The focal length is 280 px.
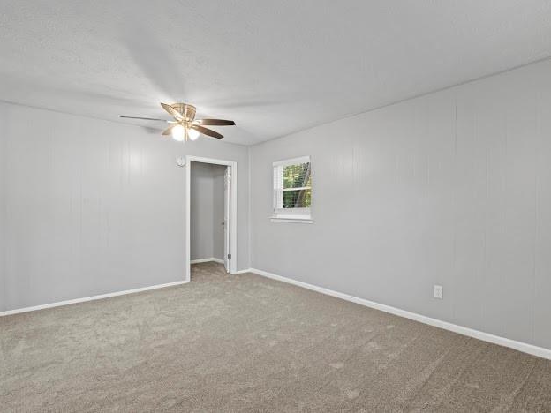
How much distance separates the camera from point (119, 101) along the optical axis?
128 inches

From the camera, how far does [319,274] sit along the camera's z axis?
4.23 metres

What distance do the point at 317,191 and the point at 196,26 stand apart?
276cm

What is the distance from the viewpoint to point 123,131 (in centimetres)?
411

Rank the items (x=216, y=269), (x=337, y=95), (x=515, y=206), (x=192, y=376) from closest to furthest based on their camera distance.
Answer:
(x=192, y=376), (x=515, y=206), (x=337, y=95), (x=216, y=269)

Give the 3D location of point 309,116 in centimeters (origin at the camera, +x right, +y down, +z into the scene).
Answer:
(46, -122, 385)

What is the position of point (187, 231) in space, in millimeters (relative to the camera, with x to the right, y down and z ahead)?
(-1464, 418, 4721)

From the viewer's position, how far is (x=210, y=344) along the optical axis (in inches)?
102

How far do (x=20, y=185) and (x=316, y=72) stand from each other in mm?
3656

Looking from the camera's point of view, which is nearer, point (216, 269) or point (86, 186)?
point (86, 186)

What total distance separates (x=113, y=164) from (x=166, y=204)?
0.93 m

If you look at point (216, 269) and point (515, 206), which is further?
point (216, 269)

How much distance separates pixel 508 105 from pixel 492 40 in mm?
737

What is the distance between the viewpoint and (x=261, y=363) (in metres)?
2.27

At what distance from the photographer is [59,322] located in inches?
122

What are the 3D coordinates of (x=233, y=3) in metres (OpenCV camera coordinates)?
(-0.26, -1.25, 1.75)

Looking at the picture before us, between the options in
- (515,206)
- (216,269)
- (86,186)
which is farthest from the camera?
(216,269)

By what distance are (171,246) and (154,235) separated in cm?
34

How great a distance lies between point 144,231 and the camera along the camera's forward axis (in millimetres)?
4298

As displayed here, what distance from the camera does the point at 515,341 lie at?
2.49 m

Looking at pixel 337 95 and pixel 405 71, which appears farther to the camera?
pixel 337 95

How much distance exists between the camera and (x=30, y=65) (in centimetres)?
247

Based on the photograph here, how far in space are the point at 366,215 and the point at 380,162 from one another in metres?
0.68
